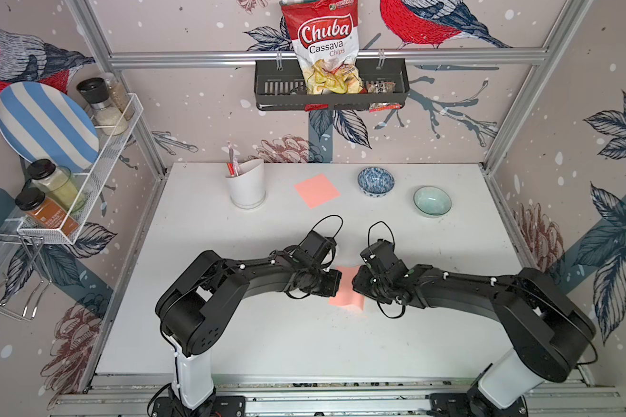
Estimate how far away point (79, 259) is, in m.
0.864
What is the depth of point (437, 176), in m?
1.217
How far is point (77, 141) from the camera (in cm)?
78.7
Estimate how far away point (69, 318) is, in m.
0.822
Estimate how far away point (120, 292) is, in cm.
99.9
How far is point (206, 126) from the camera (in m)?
1.151
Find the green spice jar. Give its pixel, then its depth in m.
(57, 183), 0.656 m
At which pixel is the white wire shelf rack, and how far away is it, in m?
(61, 217), 0.645 m
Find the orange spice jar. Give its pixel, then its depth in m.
(50, 213), 0.634 m
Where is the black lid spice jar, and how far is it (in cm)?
(111, 120), 84.9 cm
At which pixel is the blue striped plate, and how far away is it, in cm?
(61, 133), 75.2 cm
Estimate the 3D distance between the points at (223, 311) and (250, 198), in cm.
63.8
